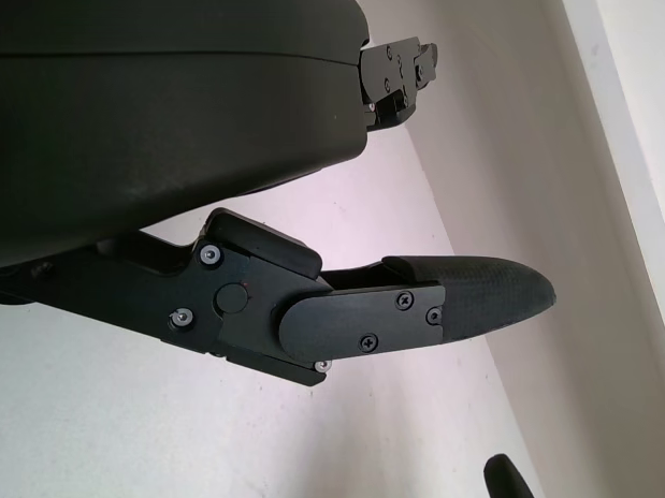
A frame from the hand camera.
Comparing the spot at pixel (x=38, y=353) with the spot at pixel (x=615, y=283), the nearer to the camera is the spot at pixel (x=38, y=353).
The distance from the camera to the spot at pixel (x=457, y=415) exceeds that to the spot at pixel (x=11, y=419) by 28.2 centimeters.
distance from the spot at pixel (x=196, y=362) to the spot at pixel (x=615, y=283) is roughly 50.8 centimeters
The spot at pixel (x=662, y=345) appears at a camera distance of 50.3 centimeters.
